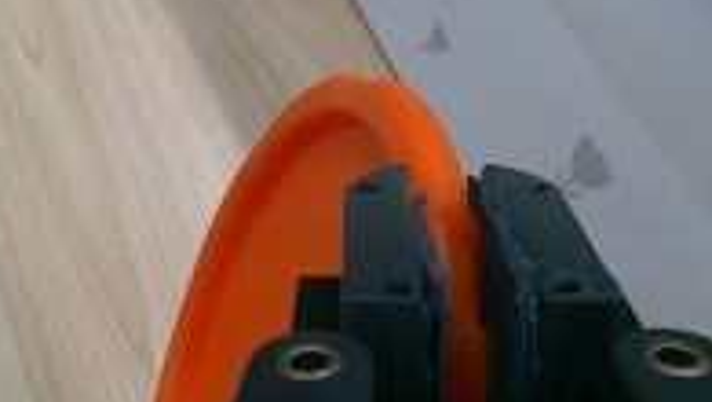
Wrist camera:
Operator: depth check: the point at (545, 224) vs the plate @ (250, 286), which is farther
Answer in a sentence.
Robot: It's the plate @ (250, 286).
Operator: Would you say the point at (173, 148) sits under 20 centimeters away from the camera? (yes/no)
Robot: No
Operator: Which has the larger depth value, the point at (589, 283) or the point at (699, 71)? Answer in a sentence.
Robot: The point at (699, 71) is more distant.
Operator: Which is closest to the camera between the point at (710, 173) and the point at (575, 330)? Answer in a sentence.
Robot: The point at (575, 330) is nearer the lens.
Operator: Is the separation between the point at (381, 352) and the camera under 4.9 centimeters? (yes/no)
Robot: No
